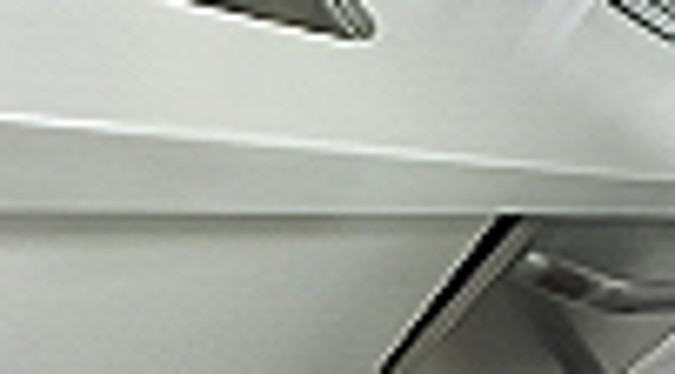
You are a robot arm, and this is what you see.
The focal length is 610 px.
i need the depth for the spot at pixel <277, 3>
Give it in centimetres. ~47.5 cm
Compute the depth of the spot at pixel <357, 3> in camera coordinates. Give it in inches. ~16.8 in
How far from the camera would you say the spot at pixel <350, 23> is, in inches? ~16.4 in
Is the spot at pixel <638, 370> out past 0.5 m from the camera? yes
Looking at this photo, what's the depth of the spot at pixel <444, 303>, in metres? ~0.486 m
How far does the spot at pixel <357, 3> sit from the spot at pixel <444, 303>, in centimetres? ~24.2 cm
